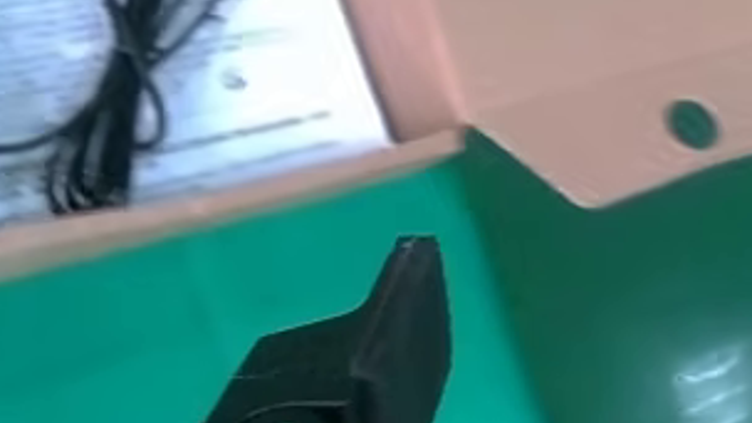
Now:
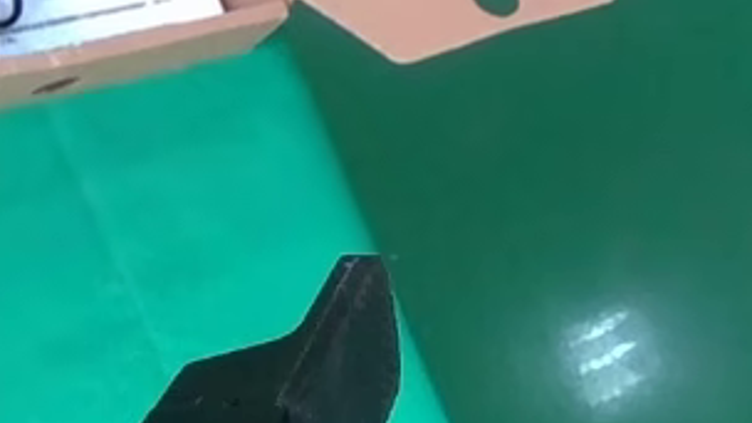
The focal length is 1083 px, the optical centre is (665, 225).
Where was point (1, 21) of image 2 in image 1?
[141, 141]
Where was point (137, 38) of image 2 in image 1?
[291, 176]
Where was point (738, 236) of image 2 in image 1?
out of view
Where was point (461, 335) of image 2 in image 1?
out of view
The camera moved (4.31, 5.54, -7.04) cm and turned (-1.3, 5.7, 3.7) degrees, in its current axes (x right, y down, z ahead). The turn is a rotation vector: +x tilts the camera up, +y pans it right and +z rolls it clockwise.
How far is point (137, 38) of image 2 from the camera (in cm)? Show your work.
Same point in image 1: (291, 176)
Lens distortion: small
With the camera's turn undone = (291, 176) rotated by (1.3, -5.7, -3.7) degrees = (162, 178)
Disparity in y = 178 − 38 = 140 px
Pixels from centre = 178 − 225 = -47 px
Depth = (focal length × move down − pixels from centre × move ahead) / disparity = (1083 × 5.54 − (-47) × (-7.04)) / 140 = (5999.82 − 330.88) / 140 = 5668.94 / 140 = 40.5 cm
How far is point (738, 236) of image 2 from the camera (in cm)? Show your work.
Same point in image 1: out of view, so can't triangulate
Estimated depth ≈ 64.1 cm
